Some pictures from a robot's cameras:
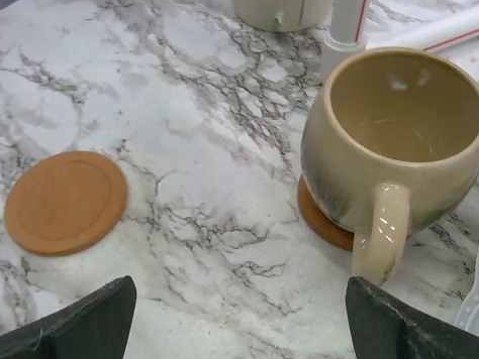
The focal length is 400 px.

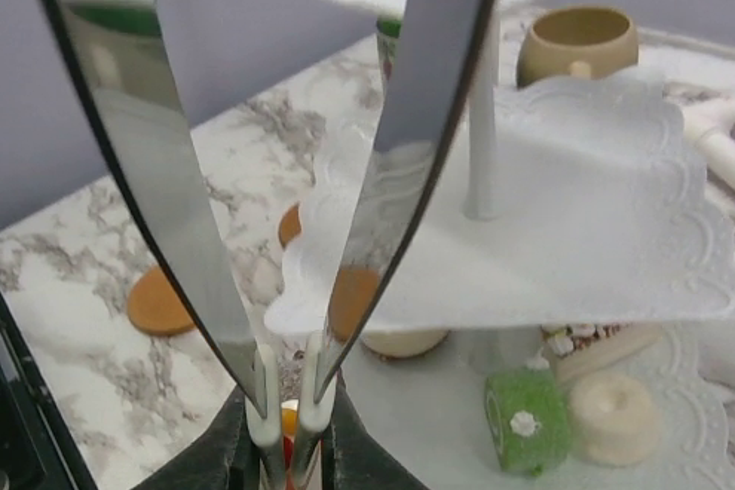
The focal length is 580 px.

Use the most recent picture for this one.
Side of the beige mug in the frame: right.
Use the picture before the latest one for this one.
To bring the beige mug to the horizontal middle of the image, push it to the left.
